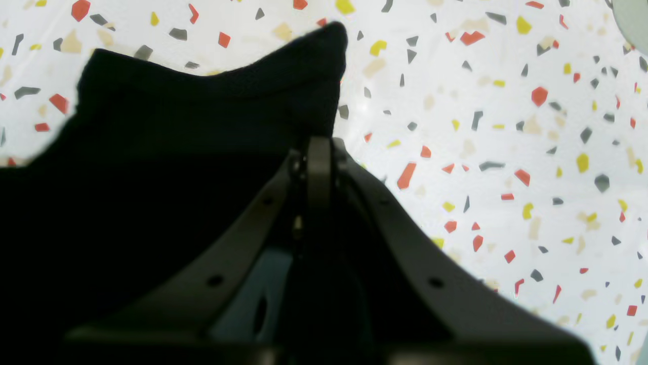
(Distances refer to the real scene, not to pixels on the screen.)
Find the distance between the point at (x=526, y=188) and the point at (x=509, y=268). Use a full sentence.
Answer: Measured in 3D, the distance from the point at (x=526, y=188) to the point at (x=509, y=268) is 6.0 centimetres.
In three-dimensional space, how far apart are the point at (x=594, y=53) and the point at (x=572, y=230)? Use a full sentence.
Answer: Measured point to point, the point at (x=594, y=53) and the point at (x=572, y=230) are 13.3 centimetres apart.
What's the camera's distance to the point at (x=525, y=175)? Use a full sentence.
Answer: The distance from the camera to the point at (x=525, y=175) is 20.1 centimetres.
